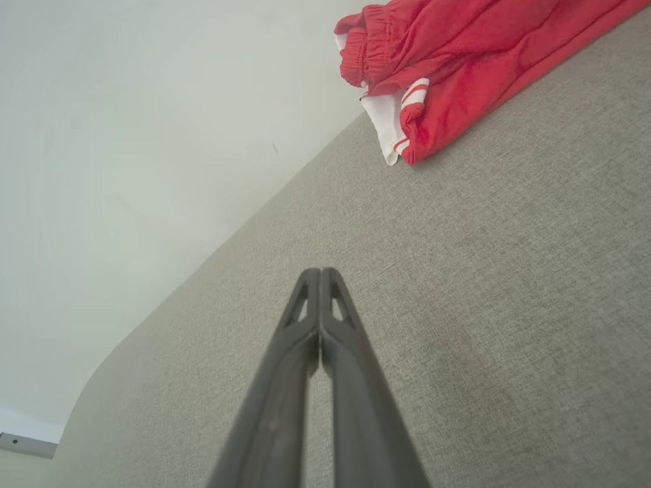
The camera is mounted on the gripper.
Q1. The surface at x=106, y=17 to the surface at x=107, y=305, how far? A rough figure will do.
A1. approx 53 cm

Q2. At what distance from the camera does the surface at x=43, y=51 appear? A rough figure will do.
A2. Roughly 42 cm from the viewpoint.

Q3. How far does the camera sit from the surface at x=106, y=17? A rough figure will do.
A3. It's roughly 40 cm from the lens.

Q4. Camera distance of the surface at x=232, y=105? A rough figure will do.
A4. Roughly 48 cm from the viewpoint.

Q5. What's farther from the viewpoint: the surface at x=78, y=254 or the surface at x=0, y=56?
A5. The surface at x=78, y=254 lies farther out.

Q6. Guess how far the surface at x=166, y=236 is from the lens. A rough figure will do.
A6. Depth: 61 cm.

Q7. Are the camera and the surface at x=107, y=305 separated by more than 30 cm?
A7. yes

